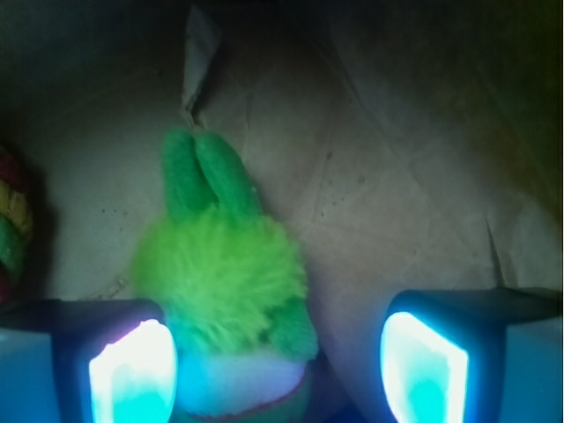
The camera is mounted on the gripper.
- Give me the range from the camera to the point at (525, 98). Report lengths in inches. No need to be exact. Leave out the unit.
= 3
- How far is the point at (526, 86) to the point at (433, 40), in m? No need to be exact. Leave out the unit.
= 0.03
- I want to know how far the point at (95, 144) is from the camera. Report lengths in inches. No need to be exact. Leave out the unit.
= 4
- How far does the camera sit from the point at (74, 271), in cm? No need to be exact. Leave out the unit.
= 9
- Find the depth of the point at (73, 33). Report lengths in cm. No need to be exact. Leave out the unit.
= 9
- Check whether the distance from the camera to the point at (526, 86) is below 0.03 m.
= No.
